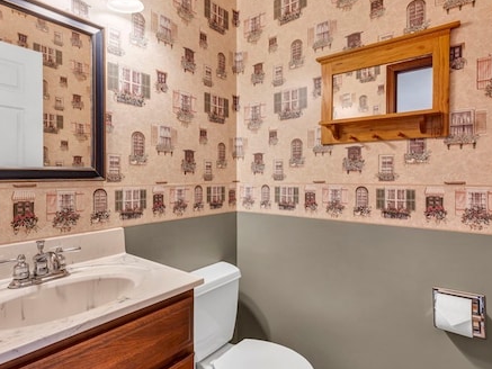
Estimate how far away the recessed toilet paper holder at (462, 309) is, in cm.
121.9
